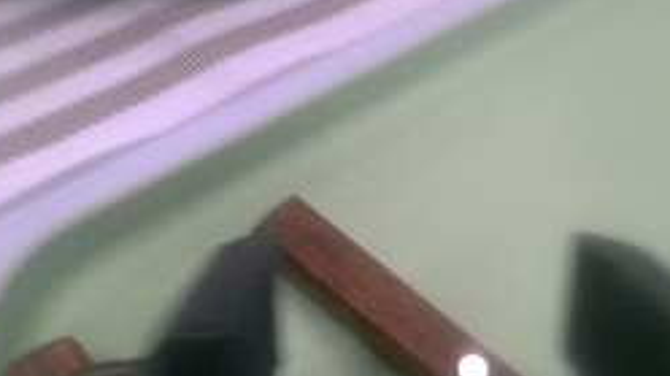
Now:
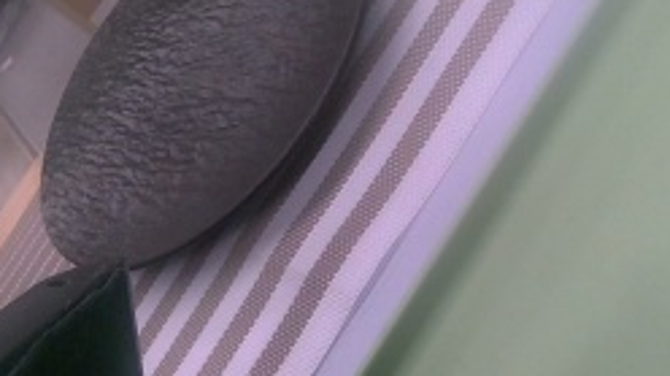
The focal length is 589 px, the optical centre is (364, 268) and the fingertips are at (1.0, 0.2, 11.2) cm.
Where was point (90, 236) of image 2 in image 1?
out of view
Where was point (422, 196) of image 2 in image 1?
[349, 37]
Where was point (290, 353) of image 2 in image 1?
[136, 106]
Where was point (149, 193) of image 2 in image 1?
out of view
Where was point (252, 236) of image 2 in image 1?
out of view
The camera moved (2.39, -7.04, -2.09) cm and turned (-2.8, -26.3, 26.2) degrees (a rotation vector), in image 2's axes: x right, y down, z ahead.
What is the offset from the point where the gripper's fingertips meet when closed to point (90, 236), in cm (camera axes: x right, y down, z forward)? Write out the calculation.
In image 1: out of view, so can't triangulate
Depth ≈ 27.0 cm
Right of the camera = (x - centre x) · depth / focal length = (90 - 364) · 27.0 / 589 = -12.6 cm
Down from the camera = (y - centre y) · depth / focal length = (236 - 268) · 27.0 / 589 = -1.5 cm
Offset = (right, down, depth) - fingertips = (-12.6, -1.5, 27.0) - (1.0, 0.2, 11.2) = (-13.6, -1.7, 15.8) cm
Would closing now pinch that exact spot? no
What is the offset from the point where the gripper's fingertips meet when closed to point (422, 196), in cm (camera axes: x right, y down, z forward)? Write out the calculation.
In image 1: (349, 37)
Lens distortion: small
Corrected for the turn = (349, 37) rotated by (2.8, 26.3, -26.2) degrees = (507, -41)
Parallax in y = -41 - 196 = -237 px
Pixels from centre = -41 - 268 = -309 px
Depth = (focal length · move down - pixels from centre · move ahead) / parallax = (589 · (-7.04) - (-309) · (-2.09)) / (-237) = (-4146.56 - 645.81) / (-237) = -4792.37 / (-237) = 20.2 cm
Right of the camera = (x - centre x) · depth / focal length = (422 - 364) · 20.2 / 589 = 2.0 cm
Down from the camera = (y - centre y) · depth / focal length = (196 - 268) · 20.2 / 589 = -2.5 cm
Offset = (right, down, depth) - fingertips = (2.0, -2.5, 20.2) - (1.0, 0.2, 11.2) = (1.0, -2.7, 9.0) cm
Would closing now pinch that exact spot? no
